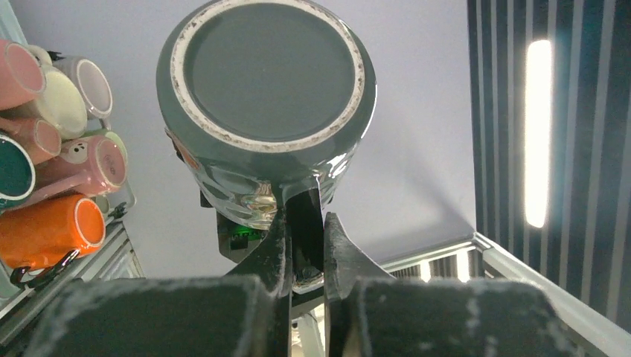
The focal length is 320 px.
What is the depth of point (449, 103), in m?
0.82
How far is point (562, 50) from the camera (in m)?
1.63
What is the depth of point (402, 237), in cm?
91.1
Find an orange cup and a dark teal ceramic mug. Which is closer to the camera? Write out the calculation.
Orange cup: pixel (53, 230), depth ≈ 39.2 cm
Dark teal ceramic mug: pixel (266, 79), depth ≈ 11.8 cm
Comparison: 11.8 < 39.2
Closer to the camera: dark teal ceramic mug
